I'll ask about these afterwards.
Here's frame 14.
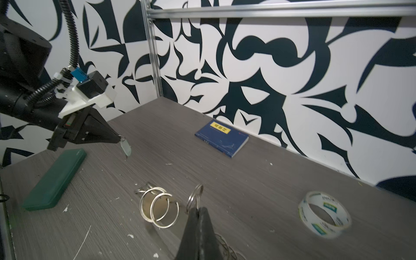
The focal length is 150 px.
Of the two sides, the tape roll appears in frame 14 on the right.
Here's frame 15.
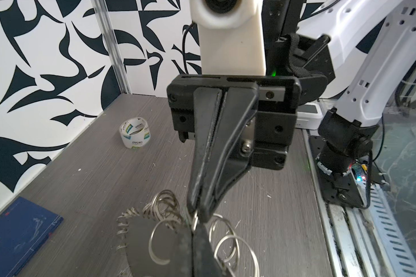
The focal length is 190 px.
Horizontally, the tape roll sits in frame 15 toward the left.
